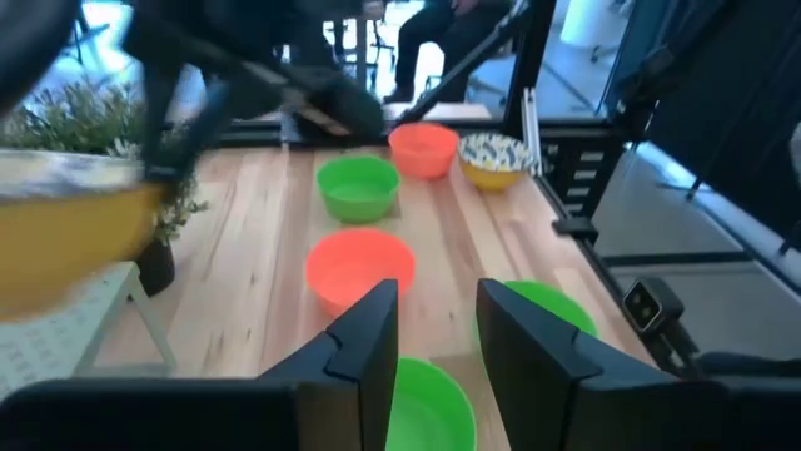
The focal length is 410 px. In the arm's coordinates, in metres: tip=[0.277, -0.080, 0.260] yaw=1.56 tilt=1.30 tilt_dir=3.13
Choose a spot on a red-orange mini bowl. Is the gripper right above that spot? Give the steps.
Red-orange mini bowl: at (359, 256)
Spot straight below the gripper: below the image
Offset right in the image ≈ -0.063 m
Offset up in the image ≈ 0.306 m
Image right, in the arm's axes = (cos(yaw), sin(yaw)) = (cos(1.56), sin(1.56)) = (0.011, 1.000)
Image up, in the arm's axes = (-sin(yaw), cos(yaw)) = (-1.000, 0.011)
Move = offset right · image right + offset up · image up = -0.063 · (0.011, 1.000) + 0.306 · (-1.000, 0.011) = (-0.307, -0.060) m
Target = tip + move = (0.277, -0.080) + (-0.307, -0.060) = (-0.030, -0.140) m
Length of the move = √((-0.307)² + (-0.060)²) = 0.313 m
Lined up (within 0.02 m)? 0.313 ≥ 0.02, so no
